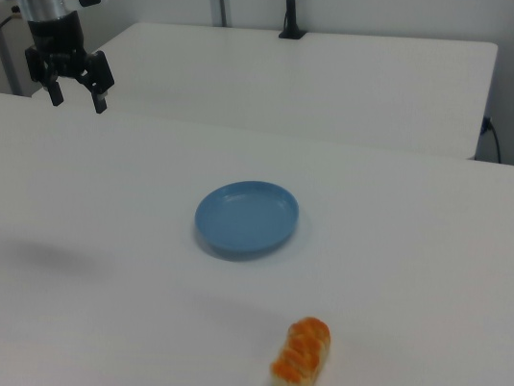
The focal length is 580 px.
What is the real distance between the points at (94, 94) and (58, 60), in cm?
7.8
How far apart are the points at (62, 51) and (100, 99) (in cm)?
9.8
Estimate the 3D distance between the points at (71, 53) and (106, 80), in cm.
6.7
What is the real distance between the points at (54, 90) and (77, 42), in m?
0.123
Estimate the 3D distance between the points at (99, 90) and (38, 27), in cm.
13.3
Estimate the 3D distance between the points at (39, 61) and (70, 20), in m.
0.117
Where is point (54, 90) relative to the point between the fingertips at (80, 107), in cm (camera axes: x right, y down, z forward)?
-4.4, -2.8, 0.2
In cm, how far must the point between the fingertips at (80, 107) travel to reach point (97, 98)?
5.7
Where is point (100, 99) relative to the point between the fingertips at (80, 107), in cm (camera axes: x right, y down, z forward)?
4.2, -0.9, -4.4
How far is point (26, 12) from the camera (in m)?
0.852
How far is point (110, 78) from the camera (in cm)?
92.4
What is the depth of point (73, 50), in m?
0.900
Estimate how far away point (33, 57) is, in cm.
94.8
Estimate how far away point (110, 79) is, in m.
0.924
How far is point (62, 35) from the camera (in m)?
0.875
